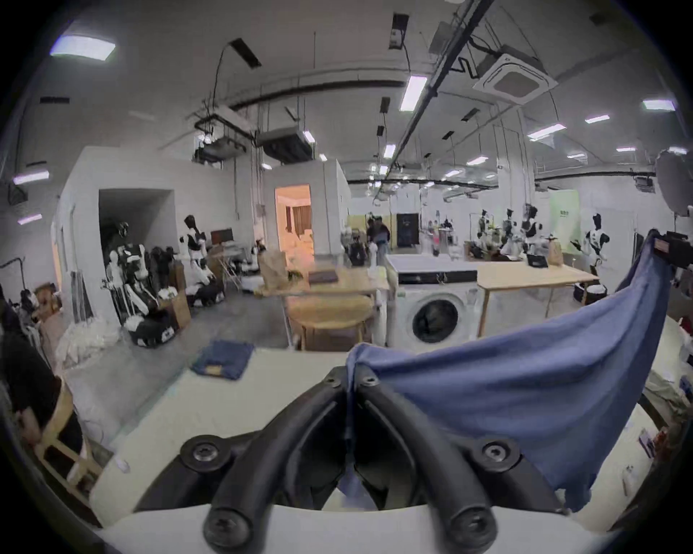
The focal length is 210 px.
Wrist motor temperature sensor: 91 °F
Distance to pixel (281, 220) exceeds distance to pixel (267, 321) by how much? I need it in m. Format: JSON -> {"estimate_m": 3.61}
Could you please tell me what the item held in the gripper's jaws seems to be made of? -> Soft woven or knitted fabric
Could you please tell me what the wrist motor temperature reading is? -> 91 °F
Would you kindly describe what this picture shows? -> A robot gripper holds up a piece of fabric over a table in a large, open indoor workspace with other robots in the background.
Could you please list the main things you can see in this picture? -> I can see a black gripper, blue fabric, several tables, a front-loading washing machine, some robots, a few people and ceiling lights.
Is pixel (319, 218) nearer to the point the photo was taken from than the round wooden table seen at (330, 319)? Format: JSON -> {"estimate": false}
